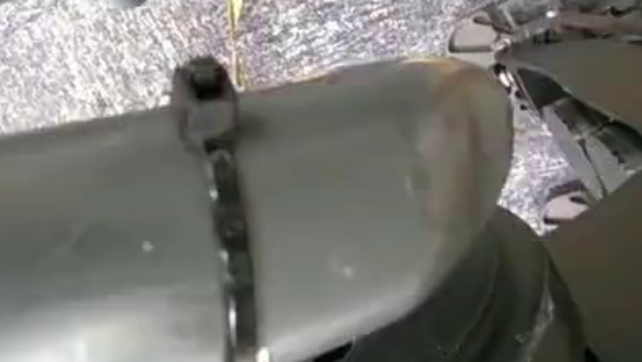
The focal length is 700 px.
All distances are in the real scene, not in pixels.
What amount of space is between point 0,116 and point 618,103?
33.06 inches

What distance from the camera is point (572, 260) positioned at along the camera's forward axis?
20.6 centimetres

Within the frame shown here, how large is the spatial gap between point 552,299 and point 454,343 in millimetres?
24

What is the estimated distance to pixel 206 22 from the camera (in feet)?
2.409

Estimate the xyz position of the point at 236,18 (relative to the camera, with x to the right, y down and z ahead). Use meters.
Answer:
(-0.090, -0.170, 0.719)

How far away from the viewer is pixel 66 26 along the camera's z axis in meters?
0.813

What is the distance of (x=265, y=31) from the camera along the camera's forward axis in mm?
715

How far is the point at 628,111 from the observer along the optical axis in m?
0.307

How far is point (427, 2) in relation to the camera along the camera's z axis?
0.636 meters

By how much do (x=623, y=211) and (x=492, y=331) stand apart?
0.113 m

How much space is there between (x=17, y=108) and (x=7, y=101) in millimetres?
17

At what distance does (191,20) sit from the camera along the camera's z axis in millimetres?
740

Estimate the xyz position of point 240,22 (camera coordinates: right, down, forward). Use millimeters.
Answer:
(-85, -167, 719)

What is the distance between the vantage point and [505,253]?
0.458 ft

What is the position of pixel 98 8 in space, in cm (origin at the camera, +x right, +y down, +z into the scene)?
(-25.9, -20.1, 78.2)

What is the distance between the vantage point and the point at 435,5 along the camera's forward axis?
634 mm
